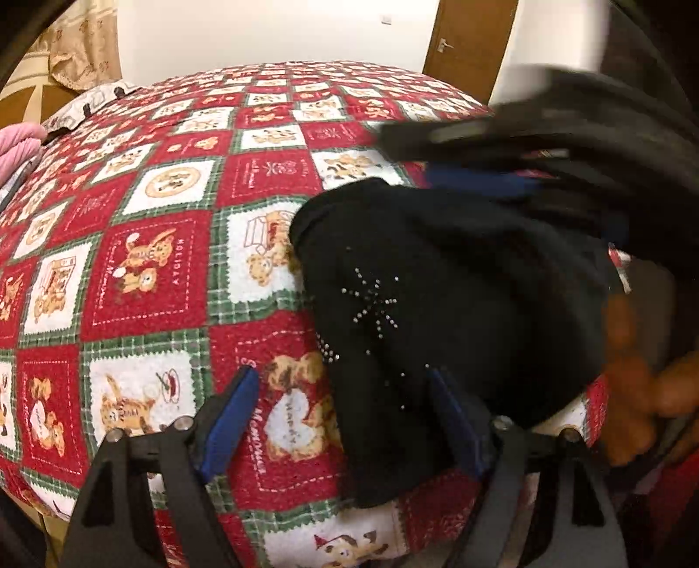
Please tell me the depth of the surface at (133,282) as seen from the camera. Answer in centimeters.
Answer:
approx. 13.0 cm
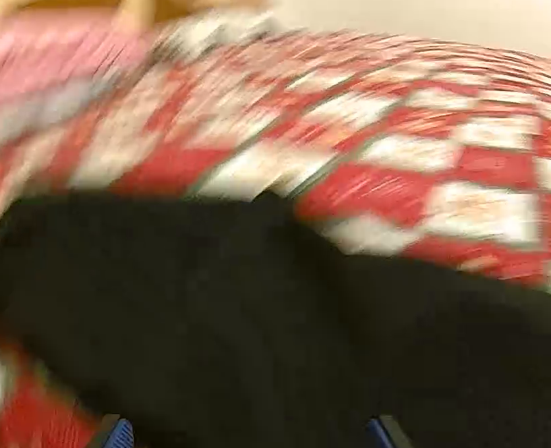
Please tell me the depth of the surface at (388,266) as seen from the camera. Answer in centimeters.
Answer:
approx. 20.1 cm
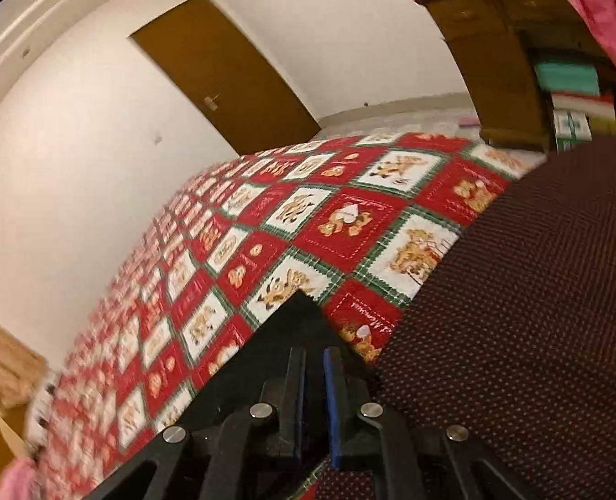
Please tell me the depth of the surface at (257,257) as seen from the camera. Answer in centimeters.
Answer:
approx. 33.4 cm
